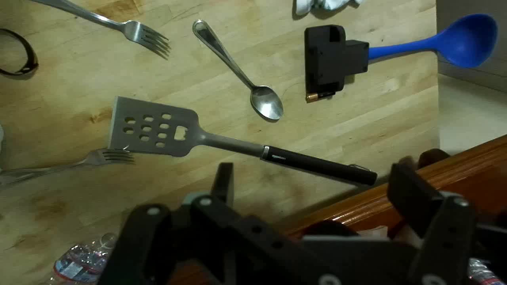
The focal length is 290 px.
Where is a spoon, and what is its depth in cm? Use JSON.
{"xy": [267, 102], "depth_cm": 46.8}
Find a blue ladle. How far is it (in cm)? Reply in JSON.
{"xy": [467, 41], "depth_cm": 46.5}
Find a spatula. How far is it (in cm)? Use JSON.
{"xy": [317, 163], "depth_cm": 54.2}
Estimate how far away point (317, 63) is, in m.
0.432
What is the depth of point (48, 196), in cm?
48.6
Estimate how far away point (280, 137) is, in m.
0.522
